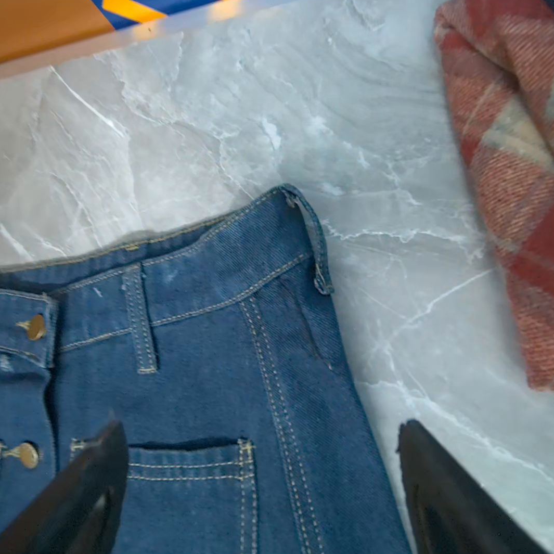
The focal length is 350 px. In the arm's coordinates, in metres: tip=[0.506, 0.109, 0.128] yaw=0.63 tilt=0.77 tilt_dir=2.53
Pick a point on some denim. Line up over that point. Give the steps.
Denim: at (192, 338)
Spot straight below the gripper: (314, 388)
Offset right in the picture ≈ -0.077 m
Offset up in the picture ≈ 0.024 m
Picture right, in the arm's axes = (cos(yaw), sin(yaw)) = (cos(0.63), sin(0.63)) = (0.808, 0.589)
Picture up, in the arm's axes = (-sin(yaw), cos(yaw)) = (-0.589, 0.808)
Move = offset right * picture right + offset up * picture up = -0.077 * (0.808, 0.589) + 0.024 * (-0.589, 0.808) = (-0.076, -0.026) m
Goal = tip + move = (0.506, 0.109) + (-0.076, -0.026) = (0.430, 0.083) m
Length of the move = sqrt((-0.076)^2 + (-0.026)^2) = 0.080 m
Lined up to begin with (within 0.02 m)? 0.080 >= 0.02, so no
